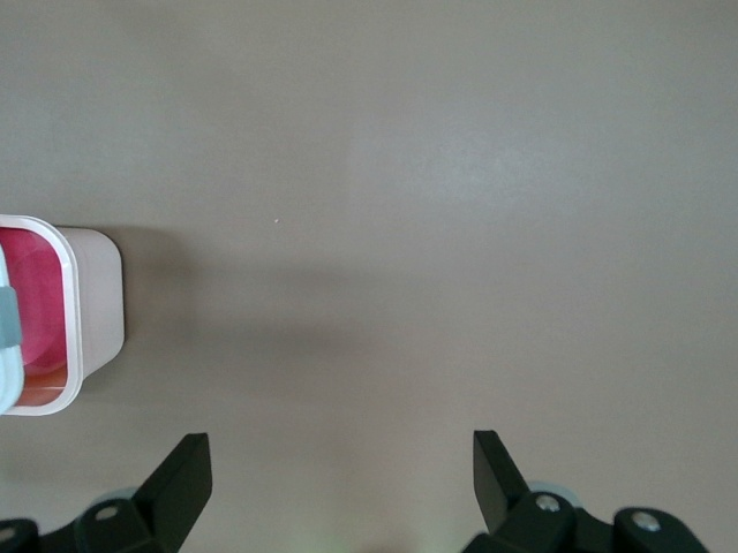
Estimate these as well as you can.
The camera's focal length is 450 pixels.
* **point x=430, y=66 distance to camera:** 57.5 cm
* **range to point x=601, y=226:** 59.4 cm
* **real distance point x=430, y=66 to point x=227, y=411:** 56.6 cm
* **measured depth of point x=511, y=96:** 57.5 cm
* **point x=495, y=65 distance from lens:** 57.0 cm
